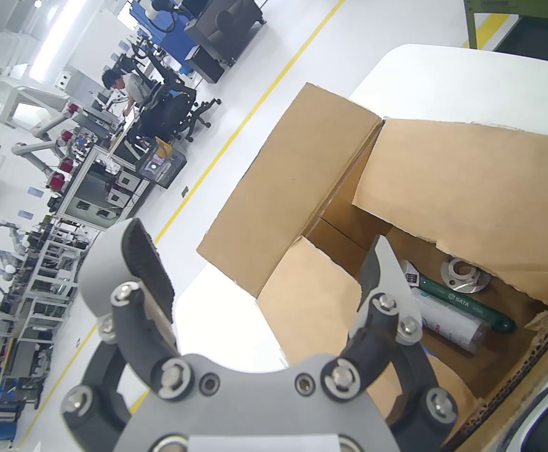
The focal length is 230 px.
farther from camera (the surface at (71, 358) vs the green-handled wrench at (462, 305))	the surface at (71, 358)
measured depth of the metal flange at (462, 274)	313 millimeters
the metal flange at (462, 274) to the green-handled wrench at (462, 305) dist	42 millimeters
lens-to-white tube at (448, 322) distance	296 millimeters
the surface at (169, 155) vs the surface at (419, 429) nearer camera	the surface at (419, 429)
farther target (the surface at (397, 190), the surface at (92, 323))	the surface at (92, 323)
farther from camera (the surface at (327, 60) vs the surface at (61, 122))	the surface at (61, 122)
